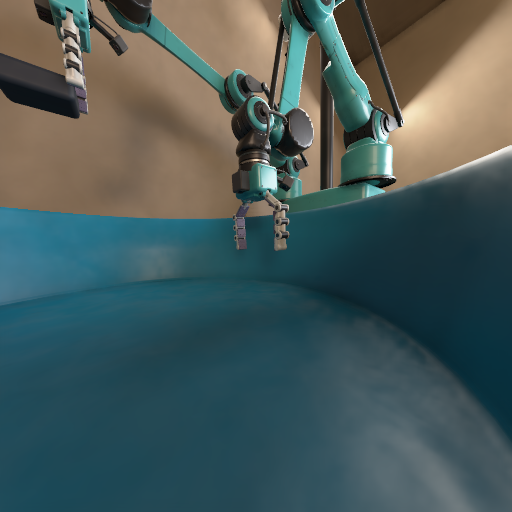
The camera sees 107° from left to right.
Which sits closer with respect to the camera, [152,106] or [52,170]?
[52,170]

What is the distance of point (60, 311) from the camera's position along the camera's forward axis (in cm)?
28.4

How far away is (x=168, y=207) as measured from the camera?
78.5cm

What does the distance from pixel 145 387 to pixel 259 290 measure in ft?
0.887

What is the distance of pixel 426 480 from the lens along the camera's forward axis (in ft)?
0.250

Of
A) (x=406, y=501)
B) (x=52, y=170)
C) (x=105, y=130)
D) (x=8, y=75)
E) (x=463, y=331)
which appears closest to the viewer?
(x=406, y=501)

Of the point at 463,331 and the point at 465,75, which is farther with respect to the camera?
the point at 465,75

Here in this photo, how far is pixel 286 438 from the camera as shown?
0.094m

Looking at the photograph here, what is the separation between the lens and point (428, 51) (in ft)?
4.285

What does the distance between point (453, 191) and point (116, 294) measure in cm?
53.1

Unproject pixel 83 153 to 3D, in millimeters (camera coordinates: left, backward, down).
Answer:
(567, -619, -337)

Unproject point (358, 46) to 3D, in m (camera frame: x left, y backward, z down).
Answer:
(-0.822, -1.510, -1.680)

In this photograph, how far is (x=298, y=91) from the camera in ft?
1.501

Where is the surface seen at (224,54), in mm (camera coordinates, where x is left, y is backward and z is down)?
(152, -911, -975)

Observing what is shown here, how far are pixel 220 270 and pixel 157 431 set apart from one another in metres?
0.433

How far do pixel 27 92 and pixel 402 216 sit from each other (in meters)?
0.638

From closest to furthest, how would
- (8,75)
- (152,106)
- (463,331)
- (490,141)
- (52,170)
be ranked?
(463,331) → (8,75) → (52,170) → (152,106) → (490,141)

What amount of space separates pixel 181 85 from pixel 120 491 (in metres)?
1.120

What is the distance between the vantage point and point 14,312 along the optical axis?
0.284 metres

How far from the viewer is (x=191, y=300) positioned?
0.326 meters

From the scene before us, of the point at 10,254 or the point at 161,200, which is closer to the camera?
the point at 10,254

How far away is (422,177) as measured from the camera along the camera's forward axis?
4.490 feet

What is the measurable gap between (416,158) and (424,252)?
5.597ft
